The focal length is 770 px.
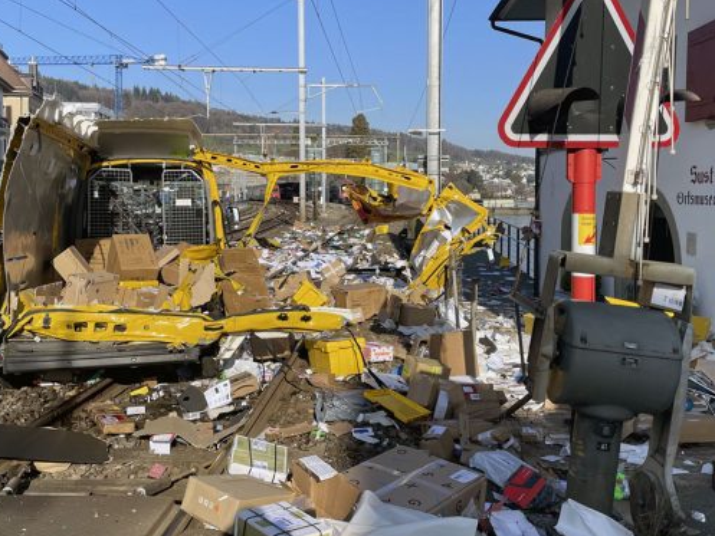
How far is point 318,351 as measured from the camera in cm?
819

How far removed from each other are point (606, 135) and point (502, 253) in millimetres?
18902

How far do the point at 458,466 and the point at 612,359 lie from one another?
1449 mm

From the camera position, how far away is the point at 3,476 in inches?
203

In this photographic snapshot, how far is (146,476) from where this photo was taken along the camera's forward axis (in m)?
5.27

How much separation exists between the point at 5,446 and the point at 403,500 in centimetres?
308

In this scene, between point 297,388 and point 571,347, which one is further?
point 297,388

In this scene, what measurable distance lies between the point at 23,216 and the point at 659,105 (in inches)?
209

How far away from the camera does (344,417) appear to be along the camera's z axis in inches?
253

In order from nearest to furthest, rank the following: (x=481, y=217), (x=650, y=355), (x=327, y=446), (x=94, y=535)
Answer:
(x=650, y=355)
(x=94, y=535)
(x=327, y=446)
(x=481, y=217)

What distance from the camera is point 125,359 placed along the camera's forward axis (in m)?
6.59

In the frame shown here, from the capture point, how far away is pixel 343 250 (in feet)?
78.0

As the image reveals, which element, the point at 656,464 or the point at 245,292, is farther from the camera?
the point at 245,292

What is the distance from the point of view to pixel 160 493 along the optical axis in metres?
4.89

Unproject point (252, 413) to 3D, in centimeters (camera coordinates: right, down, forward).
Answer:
(-89, 123, 652)

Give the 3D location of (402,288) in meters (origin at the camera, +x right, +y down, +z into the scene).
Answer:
(0.82, 0.37, 14.13)

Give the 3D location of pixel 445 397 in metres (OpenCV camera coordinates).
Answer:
(0.72, 1.07, 6.40)

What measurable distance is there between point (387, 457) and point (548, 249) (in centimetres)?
1216

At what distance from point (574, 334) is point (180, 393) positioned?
4.83 m

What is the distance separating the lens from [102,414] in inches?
262

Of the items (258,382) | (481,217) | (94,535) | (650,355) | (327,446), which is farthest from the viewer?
(481,217)

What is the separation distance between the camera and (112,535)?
4068 millimetres
